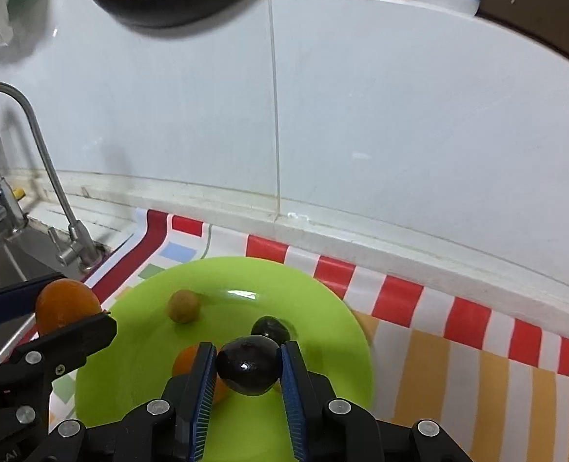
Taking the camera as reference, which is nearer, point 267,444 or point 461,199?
point 267,444

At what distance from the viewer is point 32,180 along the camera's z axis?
0.442 meters

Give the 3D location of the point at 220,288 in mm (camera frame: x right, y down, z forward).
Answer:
(-56, 50, 255)

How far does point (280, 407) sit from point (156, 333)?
0.385ft

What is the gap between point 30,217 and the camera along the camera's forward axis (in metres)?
0.408

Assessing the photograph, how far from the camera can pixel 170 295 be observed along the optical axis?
24.4cm

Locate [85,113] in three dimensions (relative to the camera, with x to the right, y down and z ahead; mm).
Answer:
(-250, -164, 308)

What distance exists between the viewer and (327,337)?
214 millimetres

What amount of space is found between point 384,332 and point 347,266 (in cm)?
6.9

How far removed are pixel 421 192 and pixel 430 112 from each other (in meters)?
0.066

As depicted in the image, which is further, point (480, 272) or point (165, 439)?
point (480, 272)

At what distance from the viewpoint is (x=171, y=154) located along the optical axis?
0.301m

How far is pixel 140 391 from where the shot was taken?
0.178 m

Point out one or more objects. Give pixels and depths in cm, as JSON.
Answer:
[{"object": "striped cloth", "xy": [487, 374], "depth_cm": 19.3}, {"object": "dark plum-like fruit", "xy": [248, 365], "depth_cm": 9.9}]

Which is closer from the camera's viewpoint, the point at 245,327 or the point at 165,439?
the point at 165,439

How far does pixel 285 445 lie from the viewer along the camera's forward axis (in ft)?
0.495

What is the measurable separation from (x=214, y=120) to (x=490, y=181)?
0.241 metres

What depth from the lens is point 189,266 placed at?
266 mm
